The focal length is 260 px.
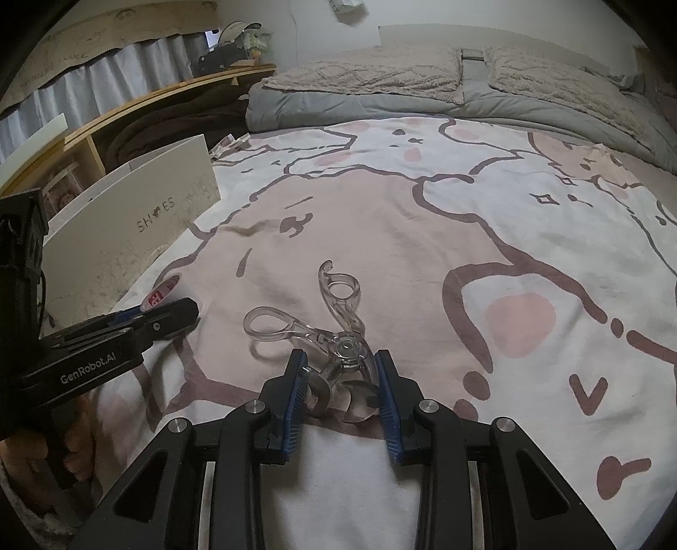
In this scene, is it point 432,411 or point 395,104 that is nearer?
point 432,411

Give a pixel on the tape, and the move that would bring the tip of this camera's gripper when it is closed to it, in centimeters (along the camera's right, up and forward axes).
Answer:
(161, 296), offset (-12.9, 3.3, 2.6)

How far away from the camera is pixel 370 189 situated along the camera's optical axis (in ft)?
0.845

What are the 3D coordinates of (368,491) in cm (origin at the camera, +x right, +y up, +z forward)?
(1.0, -7.3, 7.5)

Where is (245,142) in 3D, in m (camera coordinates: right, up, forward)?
(-0.249, 0.391, 0.573)

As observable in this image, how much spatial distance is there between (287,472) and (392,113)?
84.4cm

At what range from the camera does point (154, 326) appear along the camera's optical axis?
0.127m

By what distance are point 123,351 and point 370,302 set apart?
13.2 centimetres

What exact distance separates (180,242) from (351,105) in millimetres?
697

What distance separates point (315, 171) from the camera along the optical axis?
352 millimetres

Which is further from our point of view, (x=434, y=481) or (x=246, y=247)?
(x=246, y=247)

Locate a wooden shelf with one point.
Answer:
[140, 106]

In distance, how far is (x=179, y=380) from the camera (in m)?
0.123

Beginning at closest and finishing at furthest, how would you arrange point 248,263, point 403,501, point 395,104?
point 403,501 → point 248,263 → point 395,104

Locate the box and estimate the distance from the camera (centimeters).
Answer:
[140,220], 23.3 centimeters

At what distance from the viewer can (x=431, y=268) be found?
154 mm

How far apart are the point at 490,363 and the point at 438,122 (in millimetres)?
480

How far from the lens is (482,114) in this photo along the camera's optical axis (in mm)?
567

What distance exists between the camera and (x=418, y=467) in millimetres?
78

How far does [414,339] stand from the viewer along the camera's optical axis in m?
0.120
